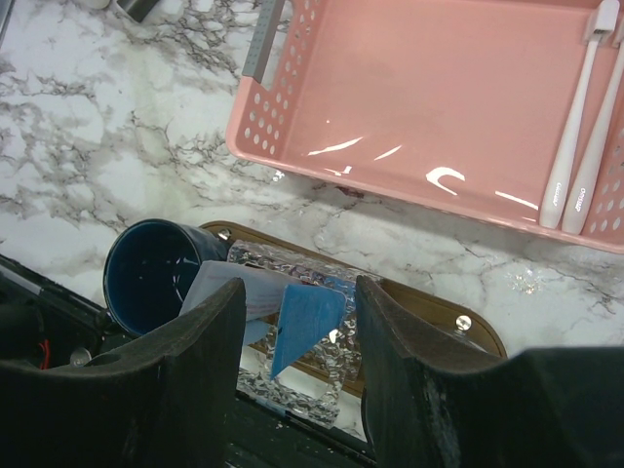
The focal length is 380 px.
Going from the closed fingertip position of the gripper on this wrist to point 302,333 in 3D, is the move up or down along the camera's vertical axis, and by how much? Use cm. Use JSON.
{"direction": "down", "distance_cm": 3.2}

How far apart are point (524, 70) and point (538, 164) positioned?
82mm

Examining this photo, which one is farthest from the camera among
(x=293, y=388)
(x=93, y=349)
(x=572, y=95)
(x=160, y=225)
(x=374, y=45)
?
(x=93, y=349)

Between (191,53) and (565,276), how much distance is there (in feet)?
1.402

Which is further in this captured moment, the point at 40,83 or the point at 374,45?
the point at 40,83

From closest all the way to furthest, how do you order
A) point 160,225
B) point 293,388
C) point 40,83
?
point 293,388
point 160,225
point 40,83

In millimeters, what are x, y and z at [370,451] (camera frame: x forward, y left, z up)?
(338, -50, -192)

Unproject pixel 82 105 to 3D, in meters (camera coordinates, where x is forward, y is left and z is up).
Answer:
(0.458, 0.282, 0.159)

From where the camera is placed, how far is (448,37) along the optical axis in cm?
33.9

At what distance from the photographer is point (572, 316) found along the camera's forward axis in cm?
30.0

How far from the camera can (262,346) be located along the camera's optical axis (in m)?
0.256

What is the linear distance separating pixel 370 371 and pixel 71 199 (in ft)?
1.544

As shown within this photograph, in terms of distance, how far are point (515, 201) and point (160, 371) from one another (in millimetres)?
319

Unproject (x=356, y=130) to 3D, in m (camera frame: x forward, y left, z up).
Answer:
(0.358, -0.039, 0.100)

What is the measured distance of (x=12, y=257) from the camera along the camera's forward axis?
18.65 inches

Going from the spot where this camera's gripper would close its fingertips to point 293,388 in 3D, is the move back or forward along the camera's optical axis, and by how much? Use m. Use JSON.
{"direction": "forward", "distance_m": 0.104}

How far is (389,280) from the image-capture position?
0.320 m

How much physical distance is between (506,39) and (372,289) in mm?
310

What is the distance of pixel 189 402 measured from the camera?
8.2cm

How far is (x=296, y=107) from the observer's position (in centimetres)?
37.5

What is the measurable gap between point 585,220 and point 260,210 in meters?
0.280

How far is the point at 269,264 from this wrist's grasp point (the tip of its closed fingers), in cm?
11.3

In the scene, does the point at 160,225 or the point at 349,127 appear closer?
the point at 160,225

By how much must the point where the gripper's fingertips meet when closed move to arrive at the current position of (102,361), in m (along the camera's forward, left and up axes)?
(-0.076, 0.035, -0.005)

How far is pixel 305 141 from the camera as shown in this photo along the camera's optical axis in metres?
0.371

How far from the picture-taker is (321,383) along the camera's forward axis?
0.248m

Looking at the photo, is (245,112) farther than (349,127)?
No
